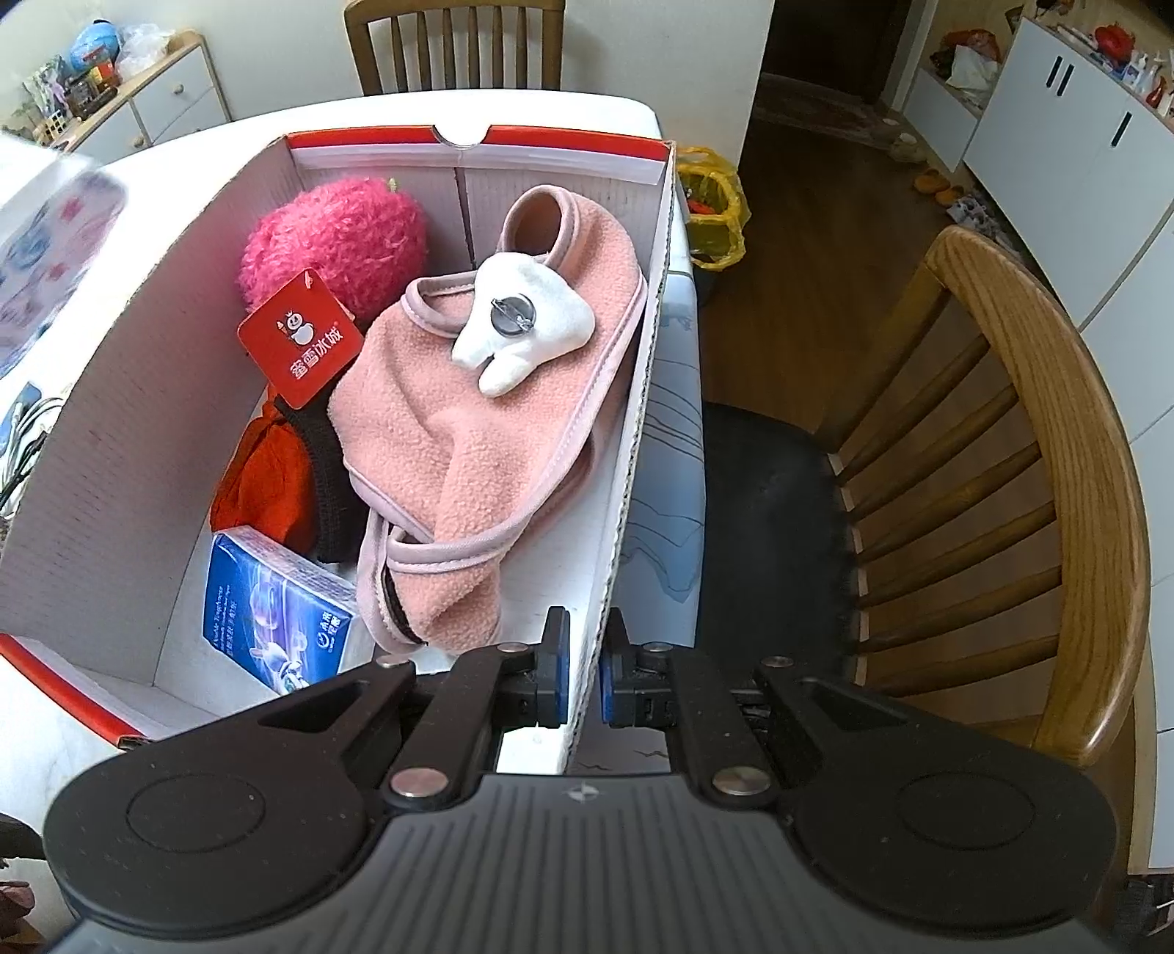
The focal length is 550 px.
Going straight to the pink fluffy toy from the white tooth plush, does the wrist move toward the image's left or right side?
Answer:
Left
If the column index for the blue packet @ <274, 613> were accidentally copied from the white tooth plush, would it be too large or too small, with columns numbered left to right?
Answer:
Too large
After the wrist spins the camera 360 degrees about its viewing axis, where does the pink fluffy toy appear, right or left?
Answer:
Left
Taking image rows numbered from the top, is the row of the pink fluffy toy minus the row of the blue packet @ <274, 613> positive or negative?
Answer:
Negative
